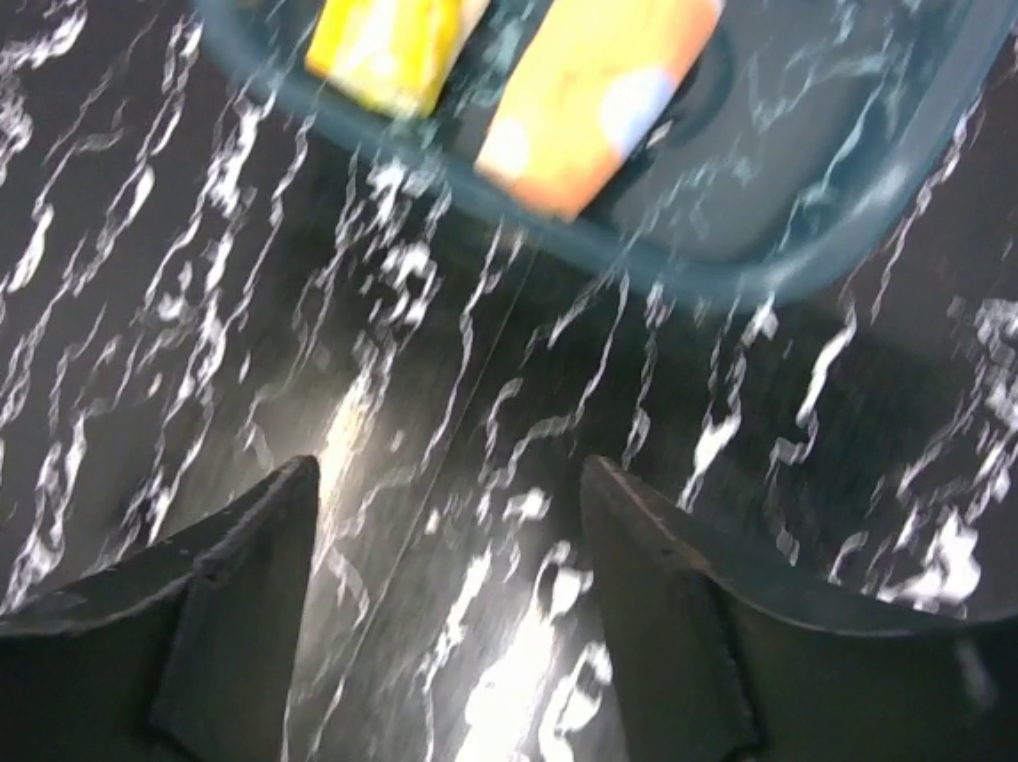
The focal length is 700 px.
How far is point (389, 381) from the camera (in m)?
0.395
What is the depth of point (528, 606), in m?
0.372
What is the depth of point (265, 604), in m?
0.109
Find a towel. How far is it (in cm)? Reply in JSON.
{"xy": [629, 25], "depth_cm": 31.6}
